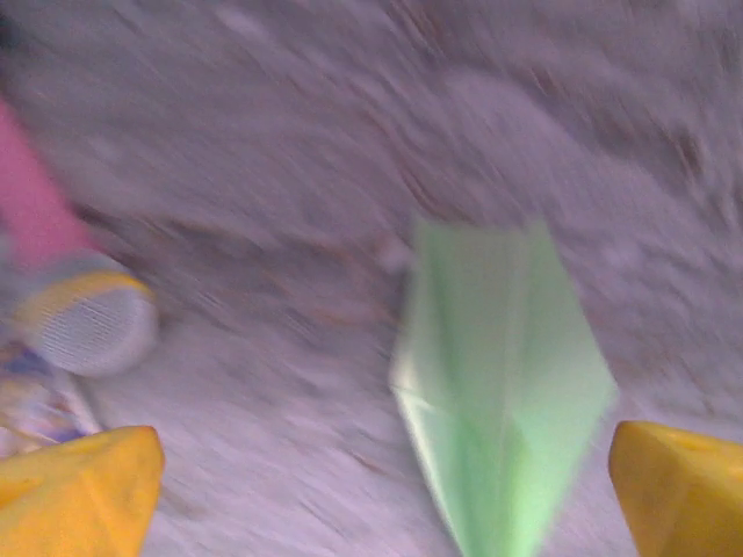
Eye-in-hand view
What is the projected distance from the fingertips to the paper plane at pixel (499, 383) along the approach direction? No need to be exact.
about 5 in
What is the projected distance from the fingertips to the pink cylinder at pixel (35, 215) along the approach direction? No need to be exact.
about 5 in
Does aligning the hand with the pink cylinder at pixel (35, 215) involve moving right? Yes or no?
no
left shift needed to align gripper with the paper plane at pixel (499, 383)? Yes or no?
no
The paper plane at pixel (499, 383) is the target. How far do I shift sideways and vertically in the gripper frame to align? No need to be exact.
right by 3 in and down by 3 in
